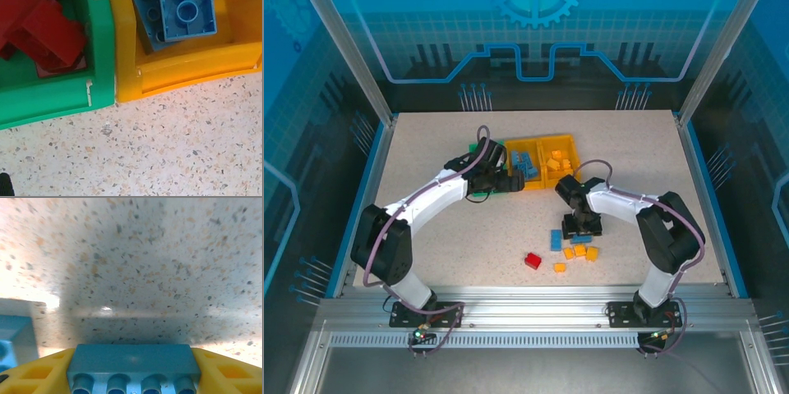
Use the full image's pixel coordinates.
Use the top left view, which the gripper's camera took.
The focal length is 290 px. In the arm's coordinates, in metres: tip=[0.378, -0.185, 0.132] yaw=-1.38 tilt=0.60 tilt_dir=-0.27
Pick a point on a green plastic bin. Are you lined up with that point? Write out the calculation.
Green plastic bin: at (6, 112)
Going straight down, the gripper lands at: (102, 142)
Error right in the picture: about -0.059 m
Error up in the picture: about 0.024 m
Picture right, in the arm's axes = (cos(yaw), sin(yaw)) = (cos(-1.38), sin(-1.38)) = (0.190, -0.982)
Picture up, in the arm's axes = (-sin(yaw), cos(yaw)) = (0.982, 0.190)
Move = error right * picture right + error up * picture up = -0.059 * (0.190, -0.982) + 0.024 * (0.982, 0.190) = (0.012, 0.062) m
New position = tip + move = (0.378, -0.185) + (0.012, 0.062) = (0.390, -0.123) m
Length of the move = sqrt(0.012^2 + 0.062^2) = 0.063 m
Lined up (within 0.02 m)? 0.063 >= 0.02, so no
